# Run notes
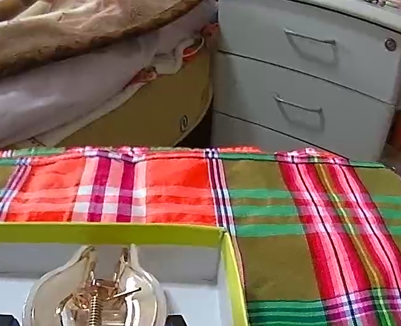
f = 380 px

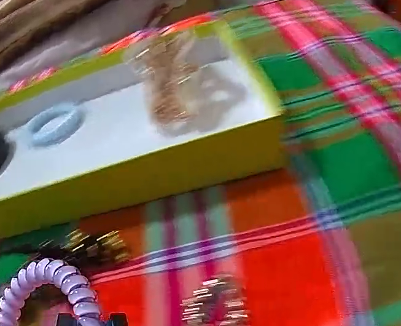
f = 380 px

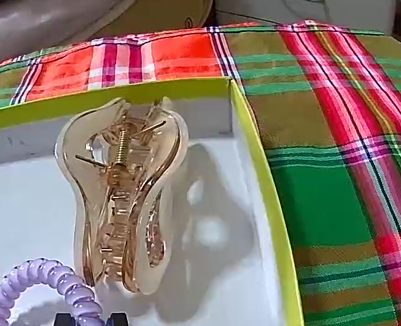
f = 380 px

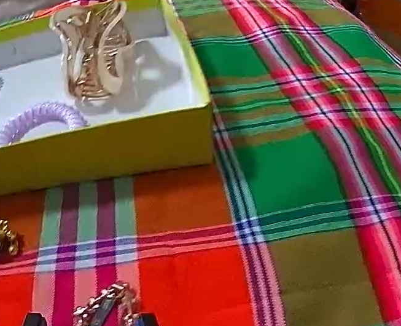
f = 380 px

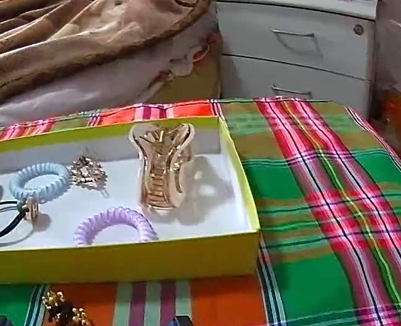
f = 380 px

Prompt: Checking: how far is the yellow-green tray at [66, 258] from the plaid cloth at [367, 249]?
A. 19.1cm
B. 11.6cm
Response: A

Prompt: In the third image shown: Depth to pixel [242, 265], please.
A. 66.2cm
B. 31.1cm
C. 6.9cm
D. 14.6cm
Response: D

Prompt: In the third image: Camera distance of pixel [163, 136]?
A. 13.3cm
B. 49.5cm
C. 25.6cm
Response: A

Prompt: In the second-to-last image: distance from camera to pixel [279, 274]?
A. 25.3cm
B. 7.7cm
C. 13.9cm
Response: C

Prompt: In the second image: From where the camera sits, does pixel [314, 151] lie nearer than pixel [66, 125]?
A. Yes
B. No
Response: A

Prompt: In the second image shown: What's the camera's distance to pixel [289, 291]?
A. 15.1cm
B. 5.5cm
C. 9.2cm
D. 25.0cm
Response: A

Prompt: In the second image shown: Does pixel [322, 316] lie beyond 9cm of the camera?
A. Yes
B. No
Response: A

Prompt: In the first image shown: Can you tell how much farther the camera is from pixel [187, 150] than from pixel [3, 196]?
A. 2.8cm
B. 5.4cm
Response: B

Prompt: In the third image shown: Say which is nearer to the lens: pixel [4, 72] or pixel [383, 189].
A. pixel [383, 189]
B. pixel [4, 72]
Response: A

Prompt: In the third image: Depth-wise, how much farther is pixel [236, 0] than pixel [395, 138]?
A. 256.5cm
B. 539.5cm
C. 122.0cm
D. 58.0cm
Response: D

